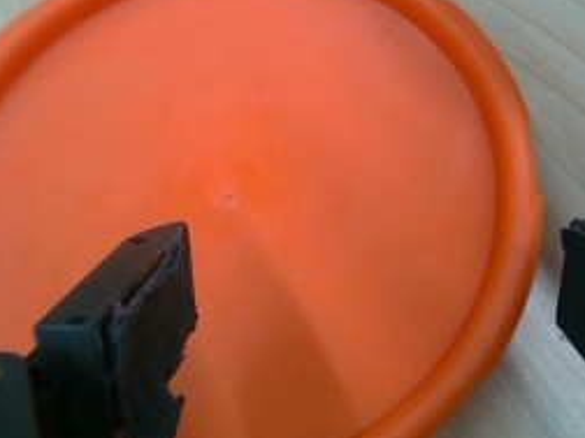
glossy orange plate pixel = [226, 214]
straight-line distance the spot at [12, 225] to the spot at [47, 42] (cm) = 6.0
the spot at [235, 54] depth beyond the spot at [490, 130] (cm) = 2.7
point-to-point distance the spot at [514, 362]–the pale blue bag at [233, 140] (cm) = can't see any pale blue bag
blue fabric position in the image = no blue fabric in this image
